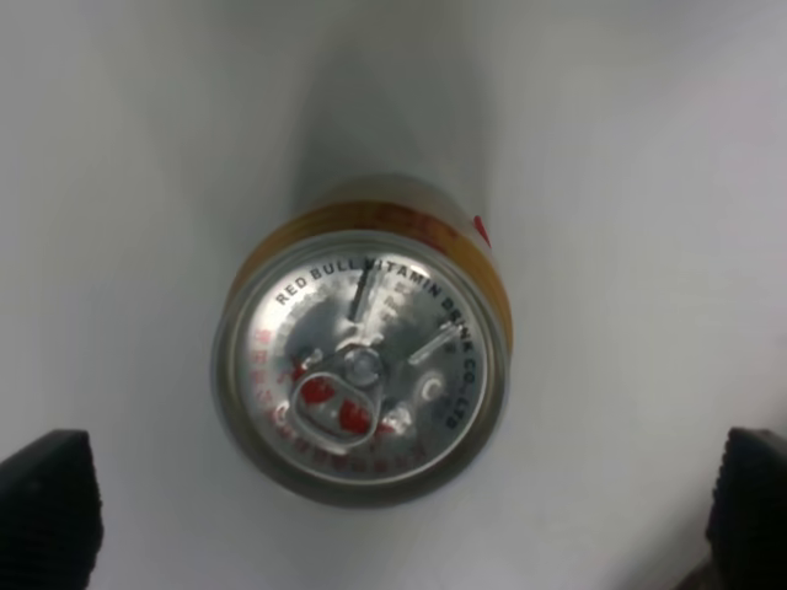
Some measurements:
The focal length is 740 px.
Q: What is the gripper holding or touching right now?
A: The gripper isn't holding or touching anything.
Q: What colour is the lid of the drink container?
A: The lid is silver.
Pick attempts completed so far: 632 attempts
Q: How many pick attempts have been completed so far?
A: So far, 632 attempts have been completed.
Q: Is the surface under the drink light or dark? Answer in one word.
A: Light
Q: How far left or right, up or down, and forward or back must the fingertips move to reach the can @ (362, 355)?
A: 1.0 centimeters to the left / 0.9 centimeters up / 3.1 centimeters forward
